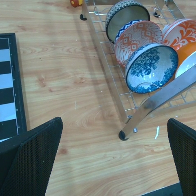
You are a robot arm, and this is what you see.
Relative to the gripper, how far over to the left or right is the orange-white bowl at [193, 57]? Answer in cm. -> right 16.0
What is the separation between the fingertips and the dark striped bowl at [126, 14]? Answer in cm. Number only. -> 33.4
Is the red patterned bowl at [138, 38] within 4 centimetres of the gripper's line of approach? (Y/N) -> N
Is the orange-white bowl at [193, 57] still farther away than 9.5 centimetres along the line the tool tip is pointing? (Y/N) -> Y
Which side would I find the blue-white bowl at [152, 67] on relative to my fingers, left or right? -> right
